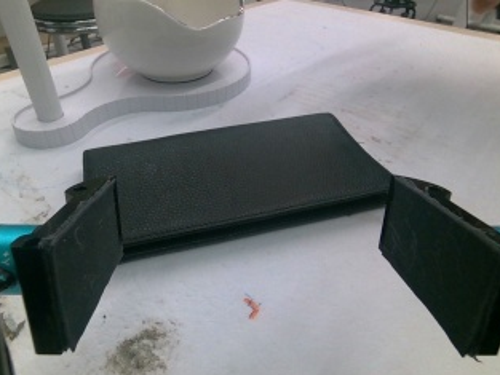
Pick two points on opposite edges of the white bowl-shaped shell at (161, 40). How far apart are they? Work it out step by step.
True size ≈ 11.7 cm
Edge pixels: (104, 40), (237, 40)
Size in pixels = 237 - 104 = 133 px
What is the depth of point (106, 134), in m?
0.285
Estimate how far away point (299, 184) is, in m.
0.212
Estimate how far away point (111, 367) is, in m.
0.145
